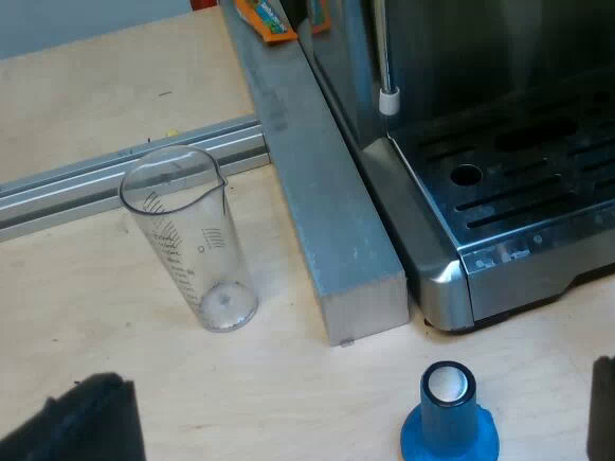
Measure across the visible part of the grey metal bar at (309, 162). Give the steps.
Physical size ≈ 4.9 cm
Opposite edges: (277, 173), (348, 150)
Apparent size = √((348 − 277)² + (173 − 150)²) = 75 px
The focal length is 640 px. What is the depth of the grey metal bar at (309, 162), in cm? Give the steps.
Depth = focal length × physical size ÷ apparent size = 640 × 4.9 ÷ 75 = 41.8 cm
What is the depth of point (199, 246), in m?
0.342
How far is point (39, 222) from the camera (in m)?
0.486
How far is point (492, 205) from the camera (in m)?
0.374
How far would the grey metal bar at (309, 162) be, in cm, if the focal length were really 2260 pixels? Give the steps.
Depth = focal length × physical size ÷ apparent size = 2260 × 4.9 ÷ 75 = 147.7 cm
